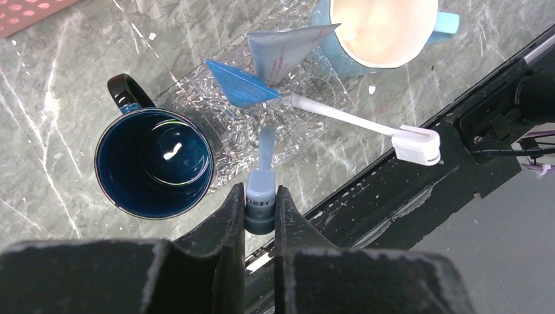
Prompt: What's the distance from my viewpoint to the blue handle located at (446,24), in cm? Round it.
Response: 22 centimetres.

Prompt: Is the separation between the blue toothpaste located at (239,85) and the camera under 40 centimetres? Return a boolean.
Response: True

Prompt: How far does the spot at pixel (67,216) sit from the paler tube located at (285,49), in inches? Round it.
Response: 12 inches.

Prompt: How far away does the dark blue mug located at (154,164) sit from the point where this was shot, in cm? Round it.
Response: 29 centimetres.

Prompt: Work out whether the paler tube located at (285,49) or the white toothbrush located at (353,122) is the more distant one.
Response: The white toothbrush.

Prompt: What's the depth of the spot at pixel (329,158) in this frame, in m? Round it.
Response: 0.33 metres.

